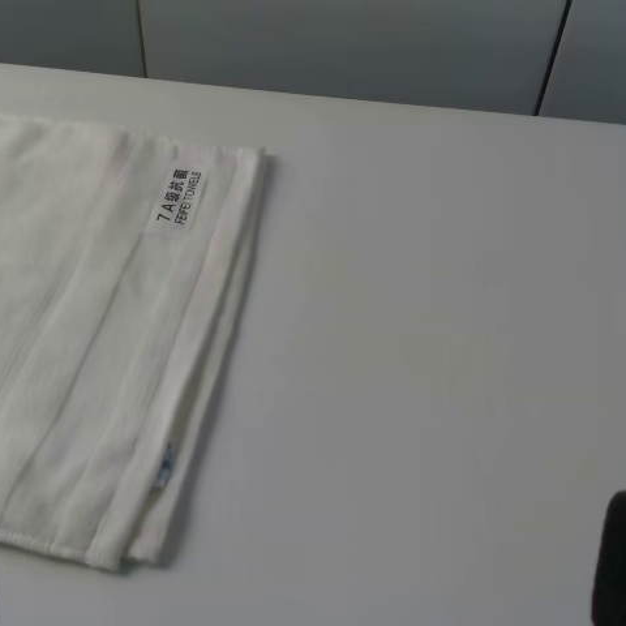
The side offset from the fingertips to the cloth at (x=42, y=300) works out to 14.2 cm left.
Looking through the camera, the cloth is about 49.9 cm away.
